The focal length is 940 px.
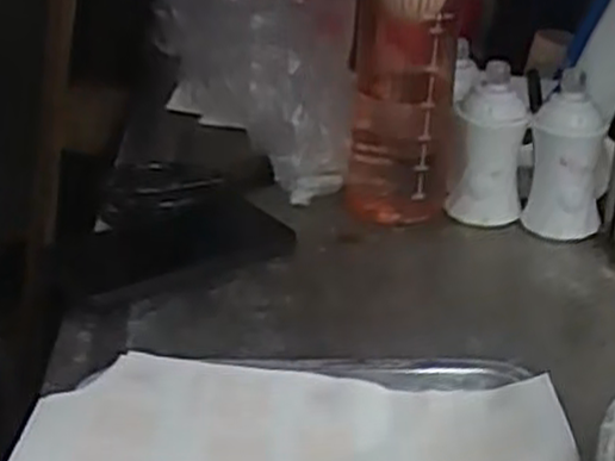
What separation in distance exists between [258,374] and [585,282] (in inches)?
10.24

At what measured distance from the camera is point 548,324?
2.006 ft

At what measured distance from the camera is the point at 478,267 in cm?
65.8

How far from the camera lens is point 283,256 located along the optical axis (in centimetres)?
67.2

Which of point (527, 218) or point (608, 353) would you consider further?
point (527, 218)

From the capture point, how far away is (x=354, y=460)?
1.598ft

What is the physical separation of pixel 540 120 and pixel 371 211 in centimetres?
14.9

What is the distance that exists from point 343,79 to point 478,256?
175mm

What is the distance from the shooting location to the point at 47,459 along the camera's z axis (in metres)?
0.46

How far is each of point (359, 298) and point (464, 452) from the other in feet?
0.57

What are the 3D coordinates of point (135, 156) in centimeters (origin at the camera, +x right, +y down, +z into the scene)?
(-20.5, -8.8, 114.4)

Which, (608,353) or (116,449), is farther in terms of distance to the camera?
(608,353)

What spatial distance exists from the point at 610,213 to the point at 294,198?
24.2cm

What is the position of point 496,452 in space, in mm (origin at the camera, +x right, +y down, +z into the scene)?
(97, 114, 473)

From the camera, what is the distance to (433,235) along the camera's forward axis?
712 mm

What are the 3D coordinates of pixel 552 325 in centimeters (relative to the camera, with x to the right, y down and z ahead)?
(16.3, 6.3, 61.1)

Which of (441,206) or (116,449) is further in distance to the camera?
(441,206)

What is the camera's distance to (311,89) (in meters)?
0.73

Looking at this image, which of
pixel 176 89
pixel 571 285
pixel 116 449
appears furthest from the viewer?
pixel 176 89

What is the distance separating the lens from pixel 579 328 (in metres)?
0.61

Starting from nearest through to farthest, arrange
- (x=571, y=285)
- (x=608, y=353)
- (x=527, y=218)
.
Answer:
(x=608, y=353), (x=571, y=285), (x=527, y=218)

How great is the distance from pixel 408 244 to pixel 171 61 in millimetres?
437

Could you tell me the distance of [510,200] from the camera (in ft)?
2.36
